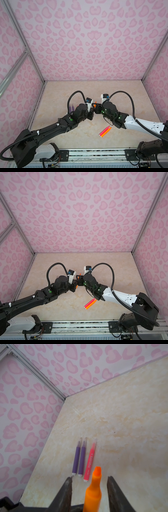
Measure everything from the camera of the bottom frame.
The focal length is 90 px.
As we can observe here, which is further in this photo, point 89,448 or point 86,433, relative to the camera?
point 86,433

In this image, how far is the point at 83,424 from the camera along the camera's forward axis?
44.6cm

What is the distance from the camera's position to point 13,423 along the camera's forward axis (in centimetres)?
56.4

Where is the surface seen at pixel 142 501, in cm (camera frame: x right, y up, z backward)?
(12.7, -15.0, -19.6)

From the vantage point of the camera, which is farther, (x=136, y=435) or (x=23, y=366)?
(x=23, y=366)

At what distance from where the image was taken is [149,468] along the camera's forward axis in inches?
8.44

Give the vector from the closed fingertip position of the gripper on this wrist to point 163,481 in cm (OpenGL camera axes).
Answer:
(16.5, -5.6, -9.4)

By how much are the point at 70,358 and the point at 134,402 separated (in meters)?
0.401

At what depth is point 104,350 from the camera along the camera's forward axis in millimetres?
417

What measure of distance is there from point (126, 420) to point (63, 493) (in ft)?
0.971

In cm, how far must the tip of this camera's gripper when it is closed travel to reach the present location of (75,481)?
26.8

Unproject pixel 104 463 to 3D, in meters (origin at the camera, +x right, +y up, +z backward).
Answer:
(0.066, -0.105, -0.291)

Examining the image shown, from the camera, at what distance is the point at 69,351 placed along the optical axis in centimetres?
47.4

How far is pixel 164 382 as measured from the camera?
0.943ft

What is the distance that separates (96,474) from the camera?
7.7cm

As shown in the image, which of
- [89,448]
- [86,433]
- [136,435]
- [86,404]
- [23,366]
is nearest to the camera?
[136,435]

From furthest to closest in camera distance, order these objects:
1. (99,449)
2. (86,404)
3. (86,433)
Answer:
1. (86,404)
2. (86,433)
3. (99,449)

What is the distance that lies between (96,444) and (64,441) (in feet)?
0.651

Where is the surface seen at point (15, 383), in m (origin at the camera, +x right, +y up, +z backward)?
(-0.397, 0.242, -0.575)

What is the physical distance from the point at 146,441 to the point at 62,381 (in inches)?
24.32

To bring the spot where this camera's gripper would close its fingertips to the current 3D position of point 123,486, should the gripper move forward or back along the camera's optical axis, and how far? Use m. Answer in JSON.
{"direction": "forward", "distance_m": 0.138}

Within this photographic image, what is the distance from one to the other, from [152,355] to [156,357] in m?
0.020

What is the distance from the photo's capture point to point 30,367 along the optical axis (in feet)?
1.992

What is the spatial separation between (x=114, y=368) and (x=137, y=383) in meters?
0.168

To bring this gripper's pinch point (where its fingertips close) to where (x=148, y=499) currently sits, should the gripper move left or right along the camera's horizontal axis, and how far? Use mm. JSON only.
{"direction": "right", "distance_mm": 133}

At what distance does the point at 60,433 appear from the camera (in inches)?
21.31

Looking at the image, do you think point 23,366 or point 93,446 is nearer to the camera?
point 93,446
